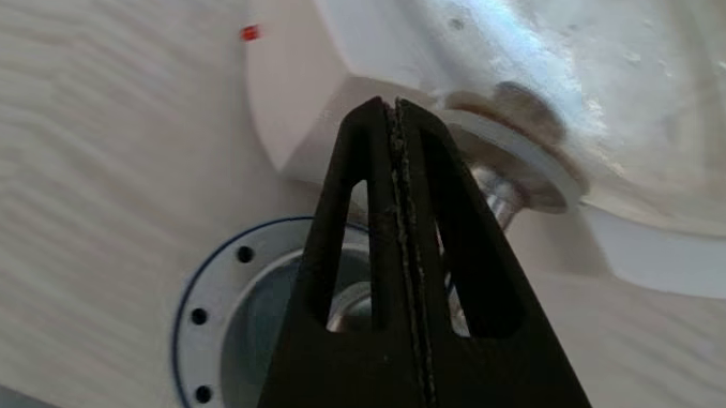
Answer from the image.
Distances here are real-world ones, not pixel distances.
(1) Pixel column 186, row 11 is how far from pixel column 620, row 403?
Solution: 31.7 centimeters
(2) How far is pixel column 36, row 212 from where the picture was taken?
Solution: 34.3 centimeters
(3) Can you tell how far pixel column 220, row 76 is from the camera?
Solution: 35.8 centimeters
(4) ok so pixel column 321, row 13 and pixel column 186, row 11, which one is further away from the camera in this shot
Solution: pixel column 186, row 11
